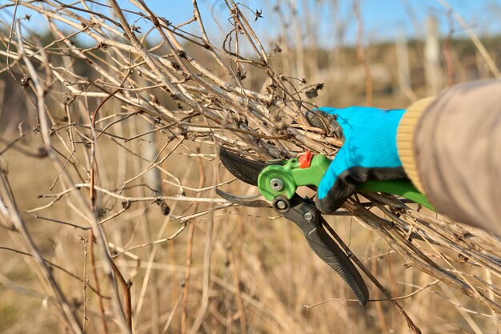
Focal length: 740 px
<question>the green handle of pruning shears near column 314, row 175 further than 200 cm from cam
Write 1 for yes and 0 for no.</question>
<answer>0</answer>
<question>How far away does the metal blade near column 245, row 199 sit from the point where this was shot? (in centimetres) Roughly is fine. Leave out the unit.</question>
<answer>73</answer>
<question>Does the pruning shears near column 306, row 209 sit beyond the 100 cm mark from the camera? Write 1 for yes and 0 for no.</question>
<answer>0</answer>
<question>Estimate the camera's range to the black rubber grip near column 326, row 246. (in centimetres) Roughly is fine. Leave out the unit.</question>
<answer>72</answer>
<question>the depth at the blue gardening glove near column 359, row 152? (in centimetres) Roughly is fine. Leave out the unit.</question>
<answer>65</answer>
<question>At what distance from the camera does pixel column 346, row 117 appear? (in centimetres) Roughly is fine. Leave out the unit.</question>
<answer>70</answer>
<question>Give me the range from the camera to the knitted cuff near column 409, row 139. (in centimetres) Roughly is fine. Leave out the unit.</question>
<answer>62</answer>
